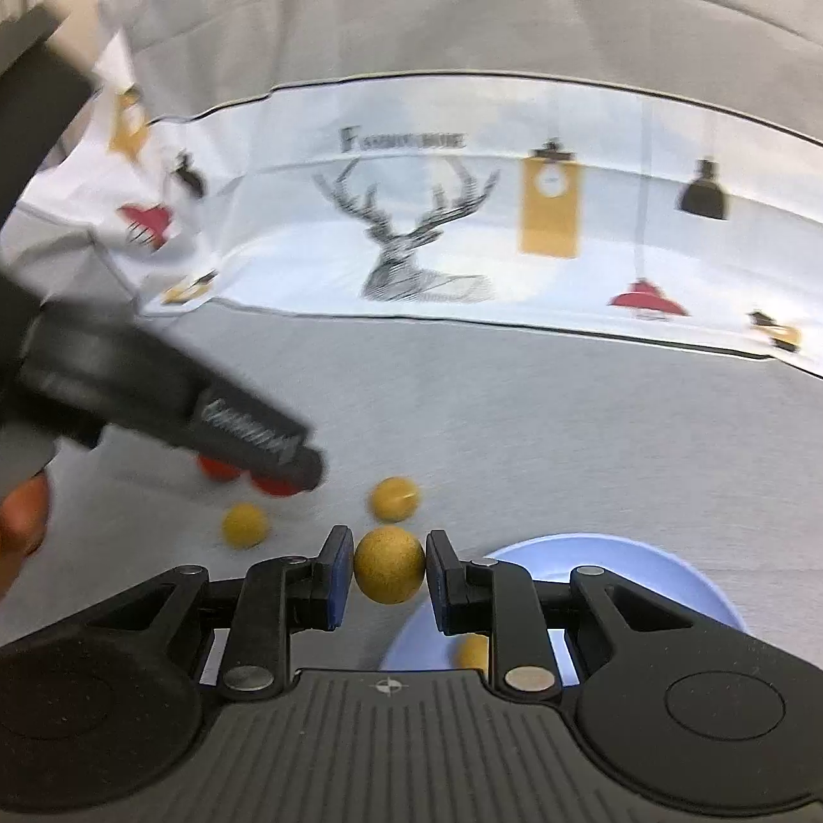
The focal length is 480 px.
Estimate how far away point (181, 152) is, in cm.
45.9
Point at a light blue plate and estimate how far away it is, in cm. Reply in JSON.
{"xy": [421, 647], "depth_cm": 21.6}
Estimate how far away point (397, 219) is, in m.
0.50
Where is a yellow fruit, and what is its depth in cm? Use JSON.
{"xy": [389, 563], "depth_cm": 13.1}
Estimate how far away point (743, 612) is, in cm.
21.1
